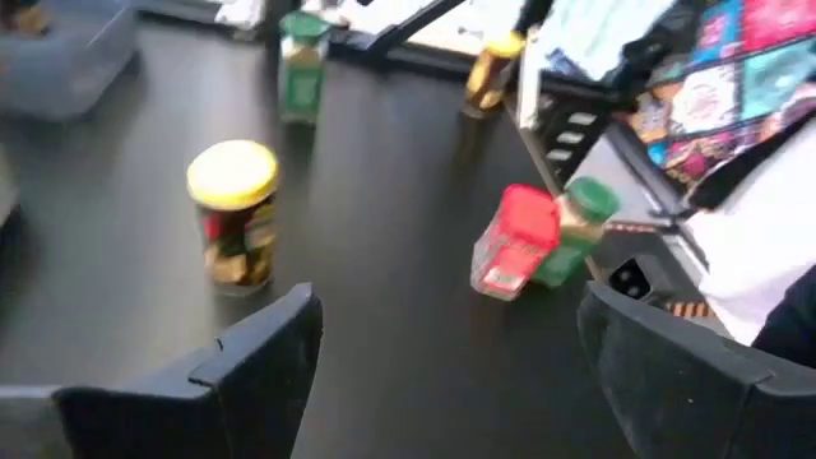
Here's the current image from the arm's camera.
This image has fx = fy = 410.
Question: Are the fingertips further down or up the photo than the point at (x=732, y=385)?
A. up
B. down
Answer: A

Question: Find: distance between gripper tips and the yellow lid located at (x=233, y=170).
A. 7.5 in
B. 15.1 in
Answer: A

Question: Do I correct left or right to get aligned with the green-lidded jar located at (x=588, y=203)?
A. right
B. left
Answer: A

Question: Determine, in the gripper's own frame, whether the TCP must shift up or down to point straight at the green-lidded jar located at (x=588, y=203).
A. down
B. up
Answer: A

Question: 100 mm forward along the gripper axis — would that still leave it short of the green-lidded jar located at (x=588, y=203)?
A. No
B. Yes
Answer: B

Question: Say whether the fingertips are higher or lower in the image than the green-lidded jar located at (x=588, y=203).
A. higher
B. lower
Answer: B

